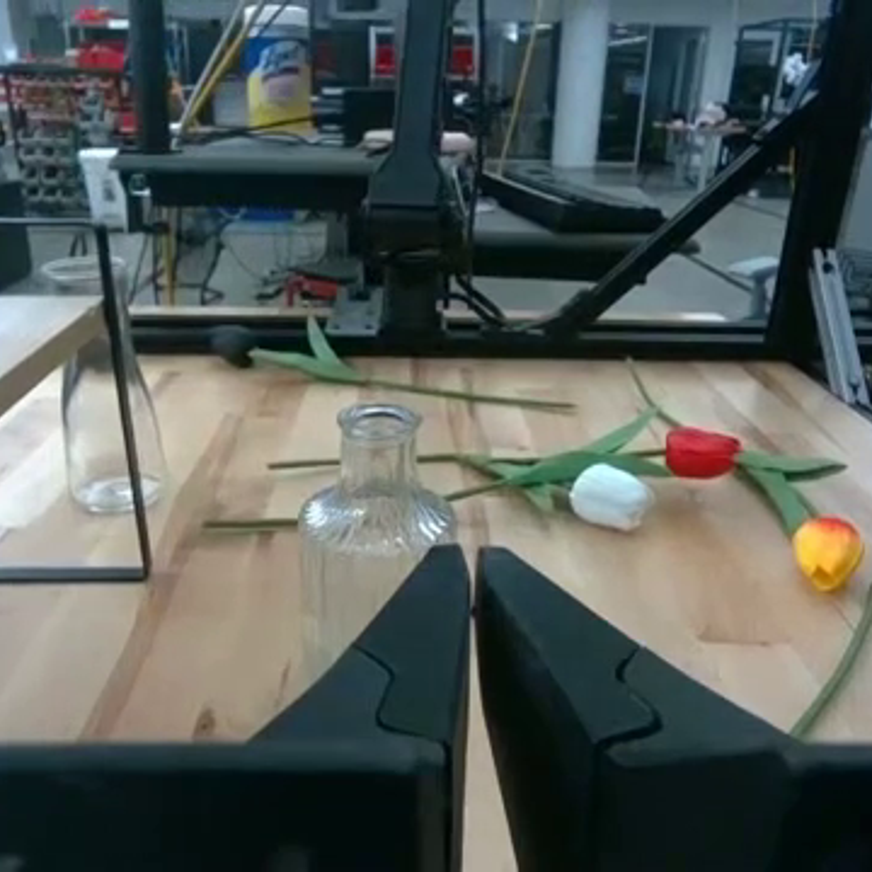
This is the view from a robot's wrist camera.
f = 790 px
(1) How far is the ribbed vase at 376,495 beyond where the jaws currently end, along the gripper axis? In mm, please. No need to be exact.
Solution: 153
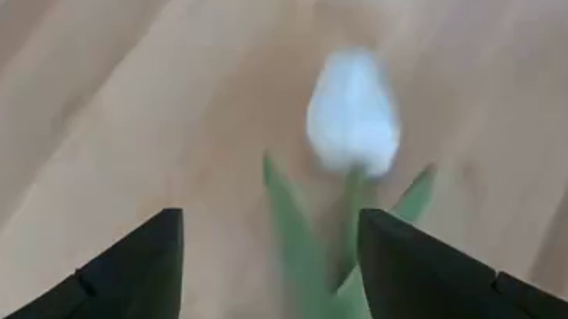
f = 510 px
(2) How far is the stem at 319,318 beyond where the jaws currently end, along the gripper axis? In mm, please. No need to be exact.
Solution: 55
